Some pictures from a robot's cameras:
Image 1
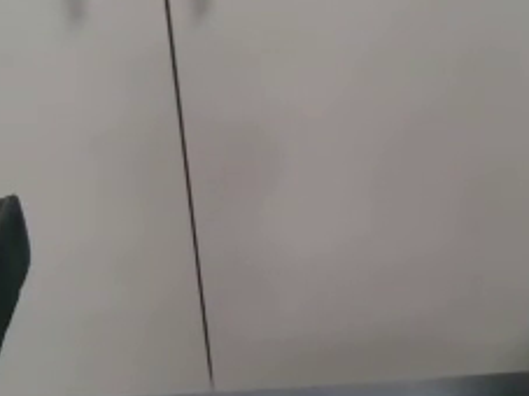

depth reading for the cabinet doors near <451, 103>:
581 mm
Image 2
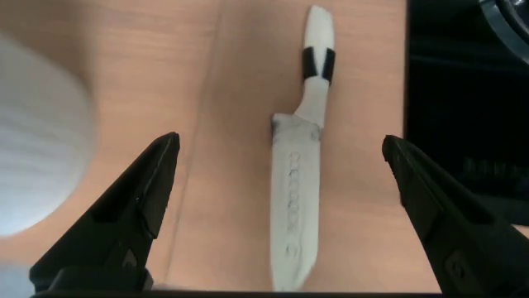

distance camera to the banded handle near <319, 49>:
274 mm
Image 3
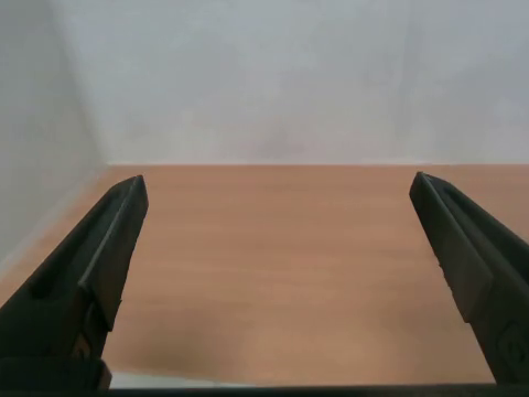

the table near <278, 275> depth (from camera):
613 mm
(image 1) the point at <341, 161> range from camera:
607 mm
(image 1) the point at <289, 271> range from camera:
681 mm
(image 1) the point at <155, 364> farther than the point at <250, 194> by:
126 mm
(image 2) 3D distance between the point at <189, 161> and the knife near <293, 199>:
107 mm
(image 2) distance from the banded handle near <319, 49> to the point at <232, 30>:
99 mm
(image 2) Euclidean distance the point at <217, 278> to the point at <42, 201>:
160 mm
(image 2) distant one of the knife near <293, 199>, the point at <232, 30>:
the point at <232, 30>
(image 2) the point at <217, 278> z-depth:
242 mm
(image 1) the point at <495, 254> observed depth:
689 mm
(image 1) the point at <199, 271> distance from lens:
672 mm
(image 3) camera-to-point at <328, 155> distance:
938 mm
